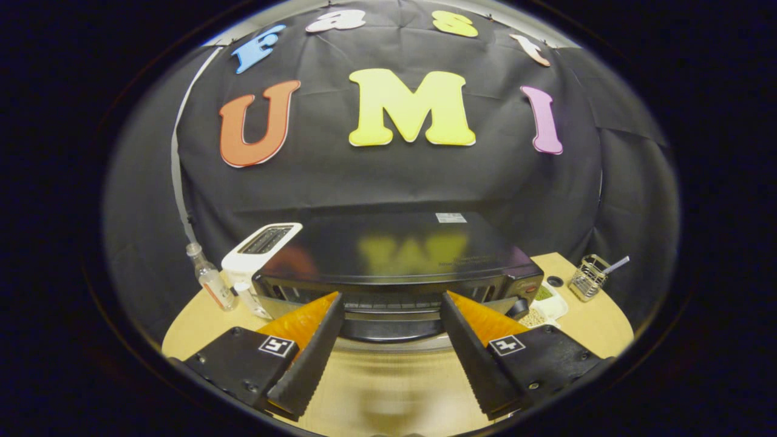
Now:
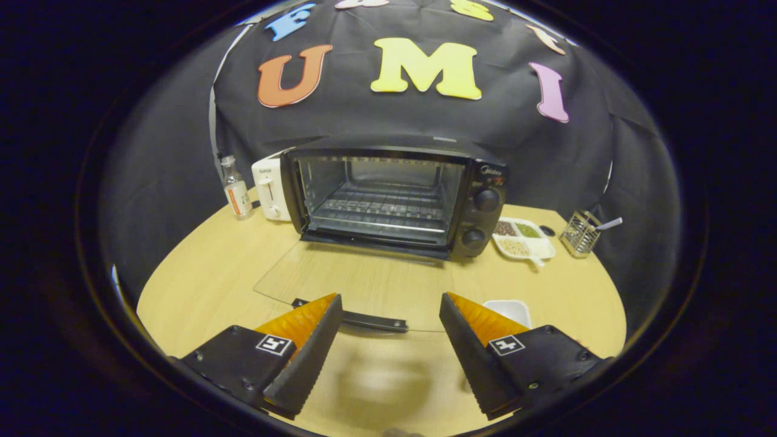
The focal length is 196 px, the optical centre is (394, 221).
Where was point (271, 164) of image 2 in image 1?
[243, 267]
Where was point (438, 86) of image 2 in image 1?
[427, 133]
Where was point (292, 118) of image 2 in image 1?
[261, 182]
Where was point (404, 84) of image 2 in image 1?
[388, 133]
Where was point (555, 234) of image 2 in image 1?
[563, 283]
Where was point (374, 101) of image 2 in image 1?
[354, 157]
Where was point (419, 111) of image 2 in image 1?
[408, 171]
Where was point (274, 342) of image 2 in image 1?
on the gripper
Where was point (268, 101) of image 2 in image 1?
[232, 159]
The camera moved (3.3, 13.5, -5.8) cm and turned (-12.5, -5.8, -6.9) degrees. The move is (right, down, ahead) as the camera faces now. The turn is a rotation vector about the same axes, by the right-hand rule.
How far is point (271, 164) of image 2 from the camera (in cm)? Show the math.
Same point in image 1: (243, 267)
Lens distortion: too large to triangulate
Estimated depth: about 33.8 cm
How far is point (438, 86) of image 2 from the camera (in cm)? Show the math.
Same point in image 1: (427, 133)
Lens distortion: too large to triangulate
Estimated depth: about 45.7 cm
